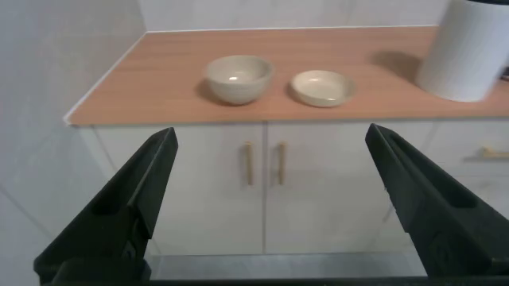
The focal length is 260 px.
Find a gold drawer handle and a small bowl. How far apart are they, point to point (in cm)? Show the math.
Gold drawer handle: at (490, 154), depth ≈ 64.6 cm
Small bowl: at (239, 74), depth ≈ 61.0 cm
Gap in the image plane ≈ 65.7 cm
Depth gap = 64.6 − 61.0 = 3.6 cm
Total distance = √(gap in the image plane² + depth gap²) = √(65.7² + 3.6²) = 65.8 cm
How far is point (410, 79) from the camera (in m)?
0.681
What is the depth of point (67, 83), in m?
0.529
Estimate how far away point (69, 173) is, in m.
0.540
